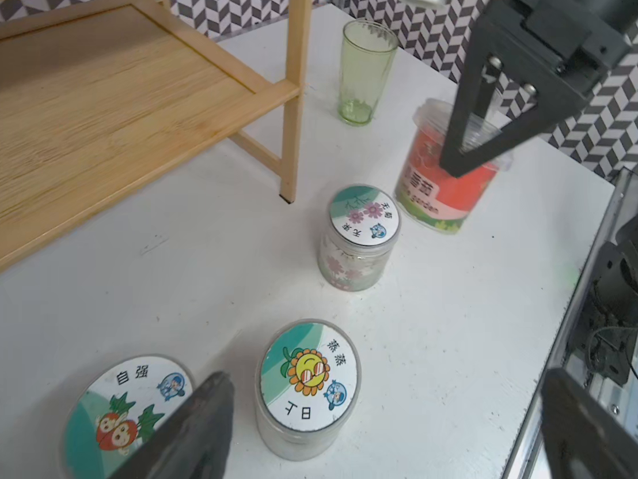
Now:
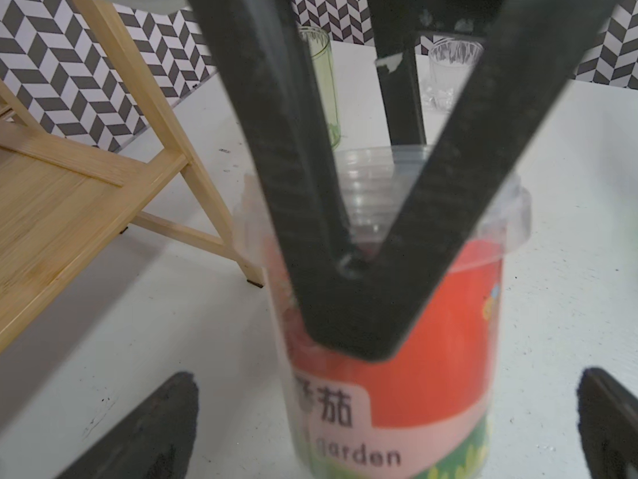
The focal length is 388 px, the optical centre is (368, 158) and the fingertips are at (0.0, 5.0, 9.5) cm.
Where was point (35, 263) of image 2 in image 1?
[199, 120]
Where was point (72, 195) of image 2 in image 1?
[218, 84]
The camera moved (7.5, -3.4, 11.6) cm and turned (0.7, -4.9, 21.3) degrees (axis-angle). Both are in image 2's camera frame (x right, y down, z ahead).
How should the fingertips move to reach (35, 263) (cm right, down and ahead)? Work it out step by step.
Same point in image 1: (199, 120)
Lens distortion: small
With the camera's turn undone = (199, 120) rotated by (-0.7, 4.9, -21.3) degrees = (235, 182)
Parallax in x = 235 - 35 = 200 px
Pixels from centre = 235 - 368 = -133 px
Depth = (focal length × move right - pixels from centre × move ahead) / parallax = (388 × 7.5 - (-133) × 11.6) / 200 = (2910 - (-1542.8)) / 200 = 4452.8 / 200 = 22.3 cm
Right of the camera ≈ -19.3 cm
Down from the camera ≈ 5.6 cm
From the fingertips = (right, down, depth) - fingertips = (-19.3, 5.6, 22.3) - (0.0, 5.0, 9.5) = (-19.3, 0.6, 12.8) cm
Between the fingers? no
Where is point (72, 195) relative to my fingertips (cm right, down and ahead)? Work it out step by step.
Same point in image 1: (218, 84)
Lens distortion: small
With the camera's turn undone = (218, 84) rotated by (-0.7, 4.9, -21.3) degrees = (239, 143)
Parallax in x = 239 - 72 = 167 px
Pixels from centre = 239 - 368 = -129 px
Depth = (focal length × move right - pixels from centre × move ahead) / parallax = (388 × 7.5 - (-129) × 11.6) / 167 = (2910 - (-1496.4)) / 167 = 4406.4 / 167 = 26.4 cm
Right of the camera ≈ -20.3 cm
Down from the camera ≈ 2.3 cm
From the fingertips = (right, down, depth) - fingertips = (-20.3, 2.3, 26.4) - (0.0, 5.0, 9.5) = (-20.3, -2.7, 16.9) cm
Between the fingers? no
